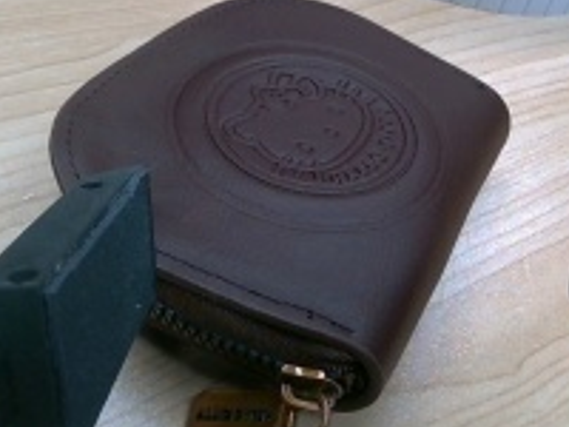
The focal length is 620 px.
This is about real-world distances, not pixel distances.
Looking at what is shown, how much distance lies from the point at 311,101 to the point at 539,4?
0.479 ft

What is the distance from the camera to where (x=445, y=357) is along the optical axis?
144mm

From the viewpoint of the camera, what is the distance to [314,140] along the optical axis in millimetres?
138

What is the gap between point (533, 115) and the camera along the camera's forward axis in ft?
0.666

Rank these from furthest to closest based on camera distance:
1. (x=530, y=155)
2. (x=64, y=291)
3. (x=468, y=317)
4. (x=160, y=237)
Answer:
(x=530, y=155)
(x=468, y=317)
(x=160, y=237)
(x=64, y=291)

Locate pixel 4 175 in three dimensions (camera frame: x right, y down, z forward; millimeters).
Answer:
(-70, -10, 157)

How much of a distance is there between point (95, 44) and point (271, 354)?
126mm

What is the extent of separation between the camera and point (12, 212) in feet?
0.493

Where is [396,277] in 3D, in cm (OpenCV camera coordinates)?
(2.1, 1.2, 11.8)

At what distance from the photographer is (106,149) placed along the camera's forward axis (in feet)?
0.396

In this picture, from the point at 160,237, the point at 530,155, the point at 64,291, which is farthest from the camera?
the point at 530,155

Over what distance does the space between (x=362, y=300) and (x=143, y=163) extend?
2.03 inches

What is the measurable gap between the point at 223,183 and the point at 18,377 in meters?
0.064

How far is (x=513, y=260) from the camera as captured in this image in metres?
0.164

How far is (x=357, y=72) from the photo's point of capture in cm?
15.6

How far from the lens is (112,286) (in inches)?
3.18

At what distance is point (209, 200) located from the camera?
123 millimetres

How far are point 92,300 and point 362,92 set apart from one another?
9.6 centimetres

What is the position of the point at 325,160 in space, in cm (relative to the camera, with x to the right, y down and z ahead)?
(0.9, -1.2, 13.4)

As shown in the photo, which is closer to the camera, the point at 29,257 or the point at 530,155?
the point at 29,257

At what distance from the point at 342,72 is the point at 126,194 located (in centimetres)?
8.6

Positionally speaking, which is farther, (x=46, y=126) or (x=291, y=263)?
(x=46, y=126)

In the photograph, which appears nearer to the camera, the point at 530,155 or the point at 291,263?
the point at 291,263
